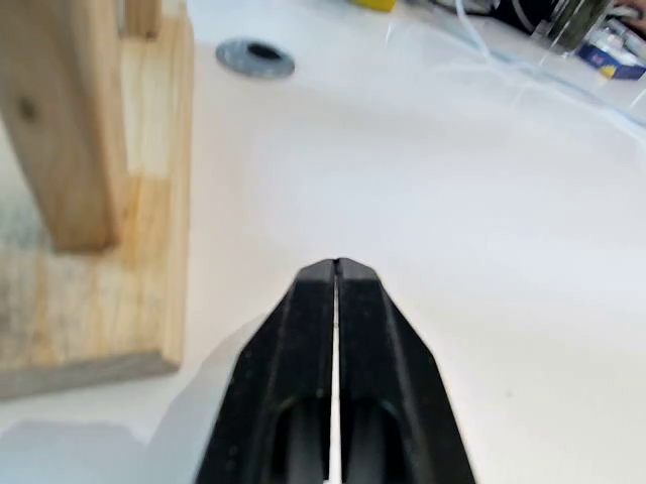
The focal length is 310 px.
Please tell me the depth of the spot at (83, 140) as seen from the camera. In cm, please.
6.6 cm.
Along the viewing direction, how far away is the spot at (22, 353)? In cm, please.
7.5 cm.
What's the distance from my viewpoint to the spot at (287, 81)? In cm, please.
23.2 cm.
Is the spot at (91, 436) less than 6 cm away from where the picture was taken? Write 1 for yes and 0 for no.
0
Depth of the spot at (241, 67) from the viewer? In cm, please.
22.3 cm.
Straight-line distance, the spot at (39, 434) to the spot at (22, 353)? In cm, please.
2.9 cm.
